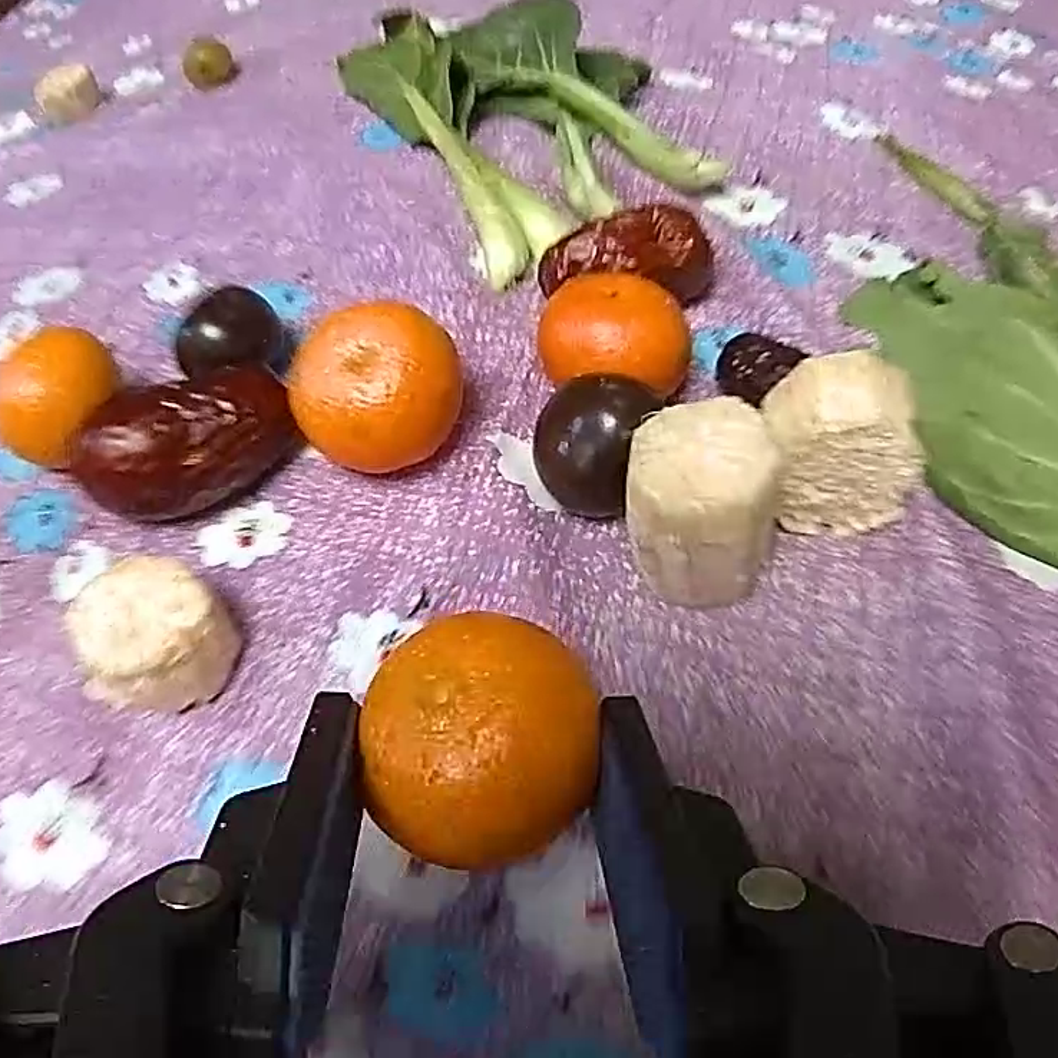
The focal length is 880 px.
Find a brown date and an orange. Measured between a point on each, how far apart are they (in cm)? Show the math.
Brown date: at (158, 455), depth ≈ 17.8 cm
Orange: at (476, 714), depth ≈ 10.6 cm
Offset across the image ≈ 7.5 cm
Depth offset = 17.8 − 10.6 = 7.2 cm
Straight-line distance = √(offset across the image² + depth offset²) = √(7.5² + 7.2²) = 10.4 cm
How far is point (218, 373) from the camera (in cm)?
19.0
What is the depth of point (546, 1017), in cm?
11.9
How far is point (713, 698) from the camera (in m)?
0.15
